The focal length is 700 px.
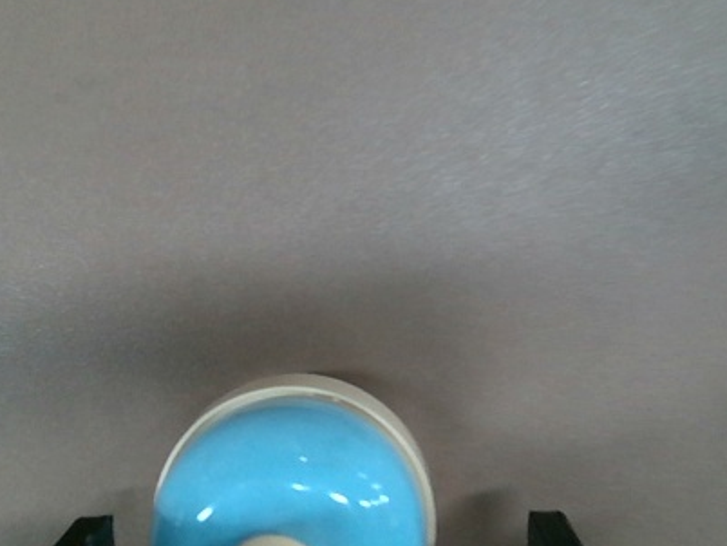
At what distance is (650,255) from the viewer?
0.534ft

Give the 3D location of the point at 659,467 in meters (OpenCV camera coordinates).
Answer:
(0.070, 0.046, 0.165)

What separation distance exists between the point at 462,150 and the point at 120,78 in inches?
3.24

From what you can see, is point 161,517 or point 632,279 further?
point 632,279

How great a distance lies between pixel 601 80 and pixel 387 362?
82mm

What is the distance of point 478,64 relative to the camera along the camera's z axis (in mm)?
162

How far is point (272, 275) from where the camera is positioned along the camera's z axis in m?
0.17

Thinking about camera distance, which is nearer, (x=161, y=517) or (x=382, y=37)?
(x=161, y=517)

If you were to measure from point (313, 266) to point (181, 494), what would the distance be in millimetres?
59

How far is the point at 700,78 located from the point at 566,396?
8.0 cm

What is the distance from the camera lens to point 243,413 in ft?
0.47

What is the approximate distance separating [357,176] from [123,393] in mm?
76

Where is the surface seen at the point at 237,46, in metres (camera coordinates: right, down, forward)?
(-0.029, -0.053, 0.164)

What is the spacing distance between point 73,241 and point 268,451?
2.89 inches

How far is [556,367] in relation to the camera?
165 millimetres

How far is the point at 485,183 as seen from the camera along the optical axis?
16.3 cm

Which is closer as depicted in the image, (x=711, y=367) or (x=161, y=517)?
(x=161, y=517)

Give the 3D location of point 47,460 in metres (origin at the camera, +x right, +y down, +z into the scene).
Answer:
(-0.077, 0.046, 0.170)

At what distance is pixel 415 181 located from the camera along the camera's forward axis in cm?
16.4

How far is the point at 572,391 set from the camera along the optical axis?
16.5 centimetres

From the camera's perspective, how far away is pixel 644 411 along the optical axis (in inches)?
6.48
